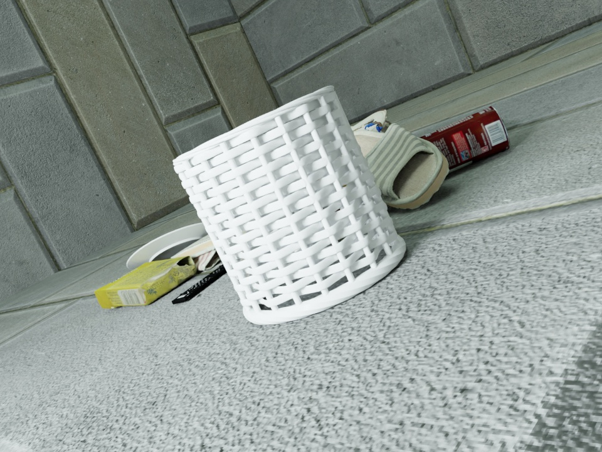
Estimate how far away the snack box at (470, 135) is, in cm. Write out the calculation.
Opposite edges: (422, 138), (493, 107)
Actual span across the line of sight ≈ 11.5 cm
Span in pixels = sqrt((493 - 422)^2 + (138 - 107)^2) = 77 px
Focal length ≈ 580 px
Depth = focal length * actual span / span in pixels = 580 * 11.5 / 77 = 86.6 cm
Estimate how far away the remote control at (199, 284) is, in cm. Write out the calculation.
Opposite edges: (173, 303), (224, 267)
Actual span across the line of sight ≈ 9.8 cm
Span in pixels = sqrt((224 - 173)^2 + (303 - 267)^2) = 62 px
Depth = focal length * actual span / span in pixels = 580 * 9.8 / 62 = 91.7 cm
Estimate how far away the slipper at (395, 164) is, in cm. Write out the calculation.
Opposite edges: (374, 121), (412, 209)
Actual span across the line of sight ≈ 14.1 cm
Span in pixels = sqrt((412 - 374)^2 + (209 - 121)^2) = 96 px
Depth = focal length * actual span / span in pixels = 580 * 14.1 / 96 = 85.2 cm
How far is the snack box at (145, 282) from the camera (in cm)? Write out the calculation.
Opposite edges: (102, 307), (192, 258)
Actual span across the line of sight ≈ 18.3 cm
Span in pixels = sqrt((192 - 102)^2 + (307 - 258)^2) = 102 px
Depth = focal length * actual span / span in pixels = 580 * 18.3 / 102 = 104.1 cm
